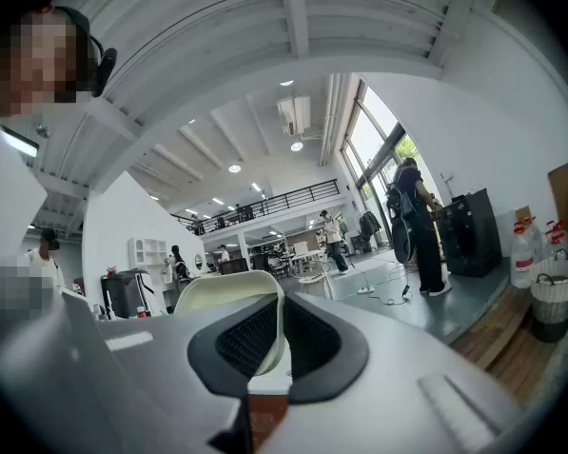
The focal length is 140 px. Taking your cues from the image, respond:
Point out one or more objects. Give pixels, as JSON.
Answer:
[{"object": "chair", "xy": [223, 293]}]

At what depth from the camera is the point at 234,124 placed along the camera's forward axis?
4392 millimetres

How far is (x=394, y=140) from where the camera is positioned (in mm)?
2352

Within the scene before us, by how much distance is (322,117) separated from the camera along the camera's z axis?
455.3 centimetres

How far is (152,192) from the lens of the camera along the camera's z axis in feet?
18.616

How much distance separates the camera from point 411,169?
3.673 ft

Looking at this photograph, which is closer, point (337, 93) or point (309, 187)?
point (337, 93)

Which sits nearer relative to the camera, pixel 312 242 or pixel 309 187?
pixel 309 187

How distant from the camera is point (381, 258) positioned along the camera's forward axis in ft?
10.330

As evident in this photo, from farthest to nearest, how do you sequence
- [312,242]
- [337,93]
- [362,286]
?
1. [312,242]
2. [337,93]
3. [362,286]

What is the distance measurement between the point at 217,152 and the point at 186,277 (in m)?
5.191

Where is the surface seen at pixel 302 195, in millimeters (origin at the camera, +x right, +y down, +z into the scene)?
(794, -1379, 6167)

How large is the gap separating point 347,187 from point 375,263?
10.482 ft

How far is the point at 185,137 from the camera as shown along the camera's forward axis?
4.114 meters

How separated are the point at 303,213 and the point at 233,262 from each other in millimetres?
4120

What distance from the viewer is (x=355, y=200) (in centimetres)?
487.0

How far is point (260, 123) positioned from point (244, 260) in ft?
15.995

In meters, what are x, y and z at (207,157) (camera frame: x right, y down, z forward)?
(-3.353, -3.042, 5.482)
